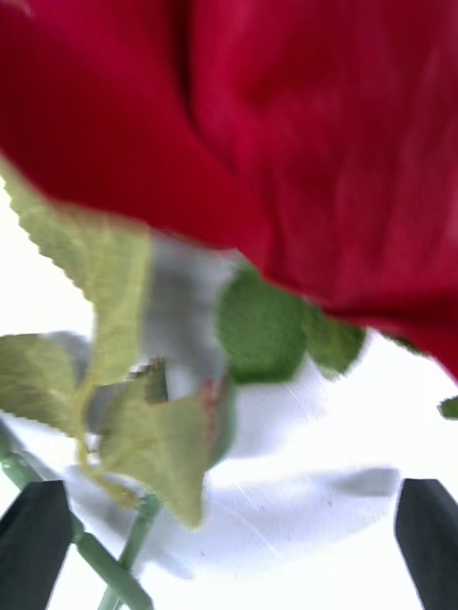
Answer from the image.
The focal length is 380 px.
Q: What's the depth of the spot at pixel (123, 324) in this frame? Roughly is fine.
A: Maybe 3in.
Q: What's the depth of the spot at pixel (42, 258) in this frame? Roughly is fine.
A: Maybe 3in.
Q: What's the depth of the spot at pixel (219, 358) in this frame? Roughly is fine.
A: Maybe 4in.
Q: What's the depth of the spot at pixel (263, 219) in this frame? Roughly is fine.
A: Maybe 3in.
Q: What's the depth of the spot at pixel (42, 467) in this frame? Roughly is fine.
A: Maybe 4in.
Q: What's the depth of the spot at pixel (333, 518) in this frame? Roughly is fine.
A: Maybe 4in.
